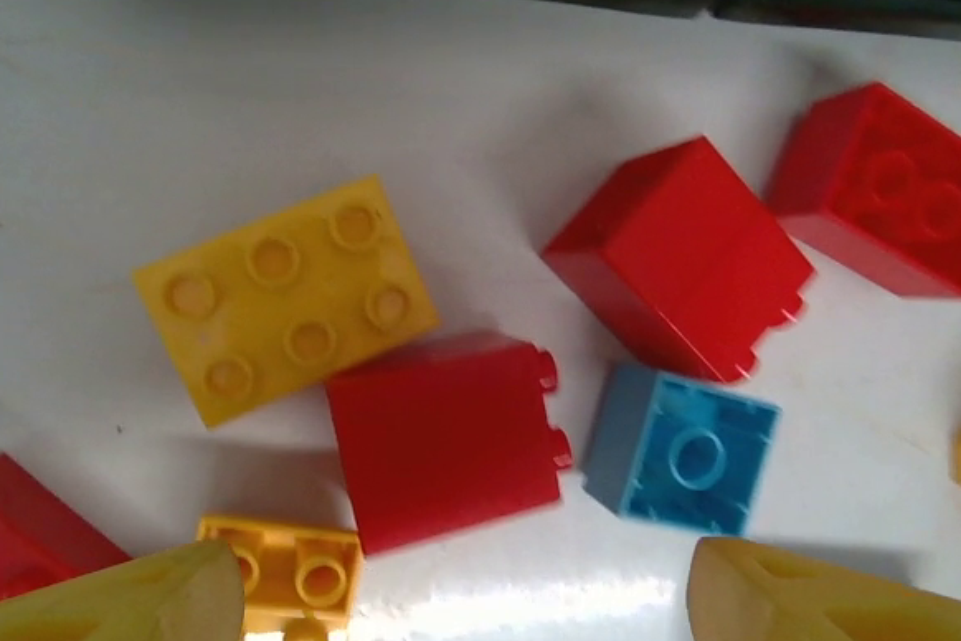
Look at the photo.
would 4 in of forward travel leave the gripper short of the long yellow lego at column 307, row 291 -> no
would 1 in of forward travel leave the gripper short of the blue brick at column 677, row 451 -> yes
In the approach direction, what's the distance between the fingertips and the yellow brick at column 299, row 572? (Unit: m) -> 0.020
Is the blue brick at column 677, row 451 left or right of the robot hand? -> right
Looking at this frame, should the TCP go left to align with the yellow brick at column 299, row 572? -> yes
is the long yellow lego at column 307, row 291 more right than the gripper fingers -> no
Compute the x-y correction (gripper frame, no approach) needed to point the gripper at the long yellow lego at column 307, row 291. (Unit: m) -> 0.029 left, 0.027 up
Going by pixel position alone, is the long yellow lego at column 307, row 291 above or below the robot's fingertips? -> above
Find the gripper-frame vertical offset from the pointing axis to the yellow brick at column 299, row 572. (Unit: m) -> 0.021 down
